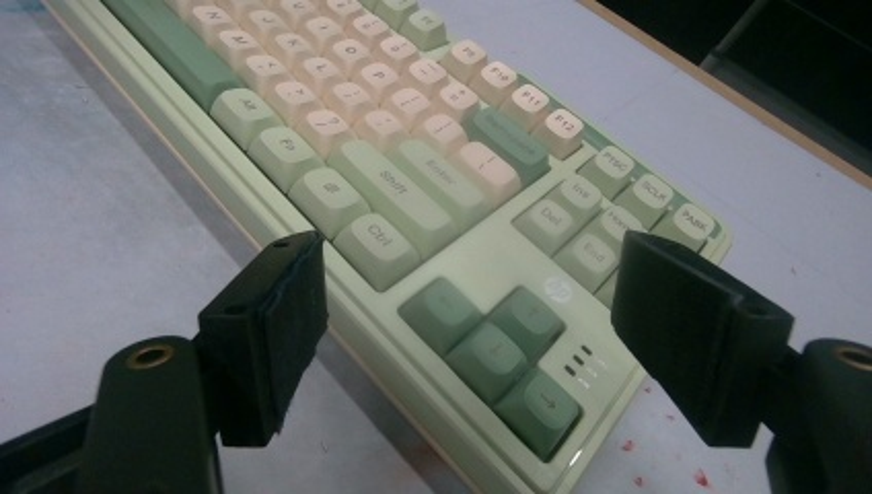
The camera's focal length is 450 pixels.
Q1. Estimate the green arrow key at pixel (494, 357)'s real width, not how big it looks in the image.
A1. Maybe 1.8 cm.

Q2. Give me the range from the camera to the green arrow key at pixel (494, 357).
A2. Close to 12.3 cm.

